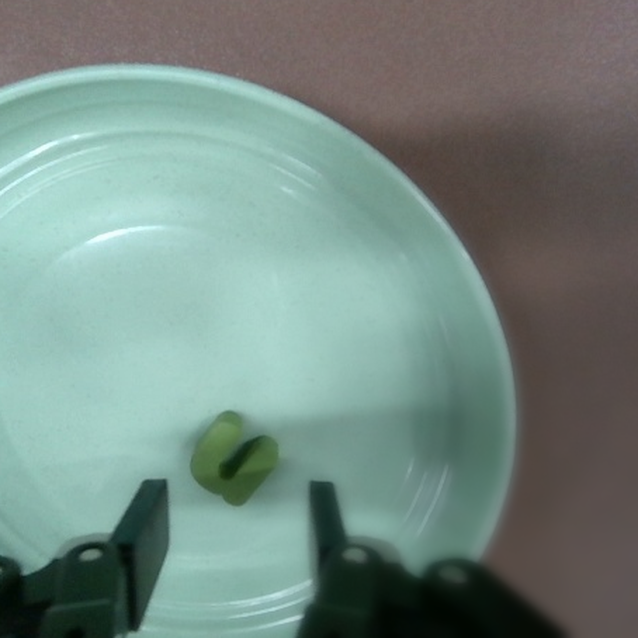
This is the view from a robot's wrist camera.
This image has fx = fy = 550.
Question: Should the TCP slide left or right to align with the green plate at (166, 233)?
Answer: left

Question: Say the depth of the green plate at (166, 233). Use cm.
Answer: 16.0

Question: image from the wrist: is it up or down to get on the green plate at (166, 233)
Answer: up

